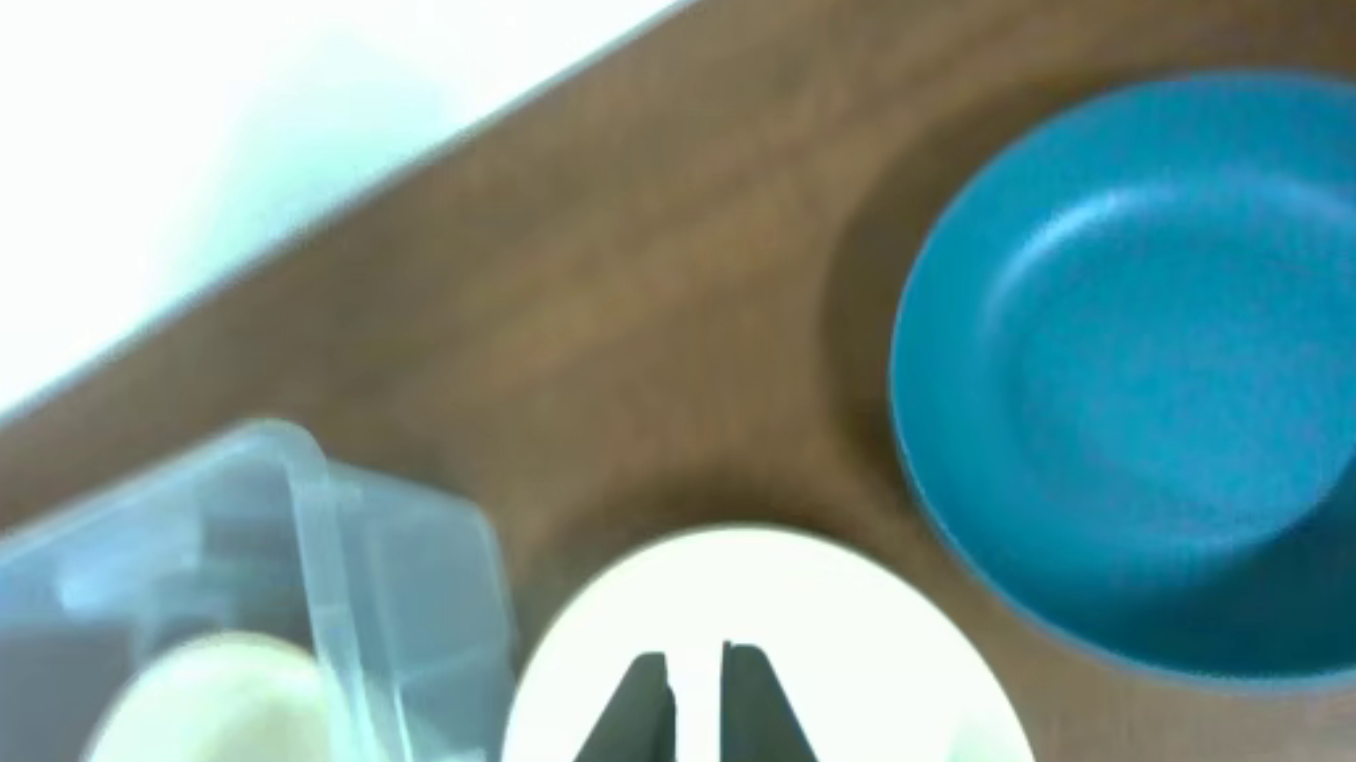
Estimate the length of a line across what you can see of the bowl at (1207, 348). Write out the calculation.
True size ≈ 21.2 cm
Edges: (1207, 74), (1207, 679)
Size in pixels = 679 - 74 = 605 px
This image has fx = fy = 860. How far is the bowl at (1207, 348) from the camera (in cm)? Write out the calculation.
Distance from the camera = focal length × true size / size in pixels = 860 × 21.2 / 605 = 30.1 cm
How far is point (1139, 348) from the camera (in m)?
0.328
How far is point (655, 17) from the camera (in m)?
0.435
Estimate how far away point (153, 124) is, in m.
0.402
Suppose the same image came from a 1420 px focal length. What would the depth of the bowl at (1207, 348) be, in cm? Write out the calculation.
Distance from the camera = focal length × true size / size in pixels = 1420 × 21.2 / 605 = 49.8 cm
